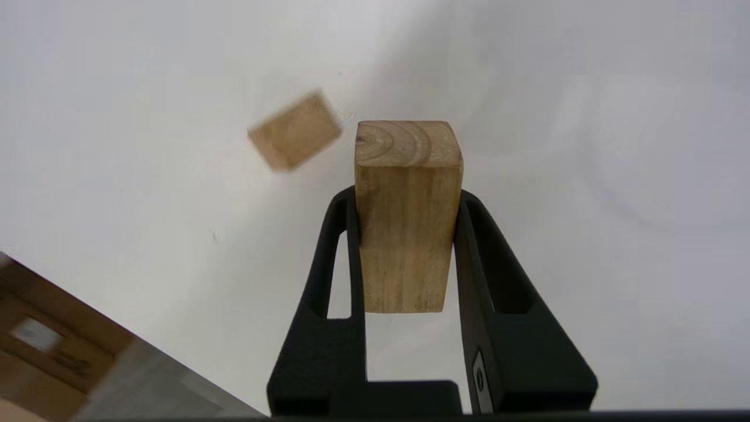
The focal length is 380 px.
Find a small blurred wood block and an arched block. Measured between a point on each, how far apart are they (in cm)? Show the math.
Small blurred wood block: at (295, 132), depth ~ 19.2 cm
Arched block: at (406, 216), depth ~ 10.9 cm
Difference across the image ~ 6.6 cm
Depth difference = 19.2 - 10.9 = 8.3 cm
Distance = sqrt(difference across the image**2 + depth difference**2) = sqrt(6.6**2 + 8.3**2) = 10.6 cm
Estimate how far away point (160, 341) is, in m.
0.313
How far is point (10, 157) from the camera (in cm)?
24.2
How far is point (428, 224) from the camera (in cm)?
11.0
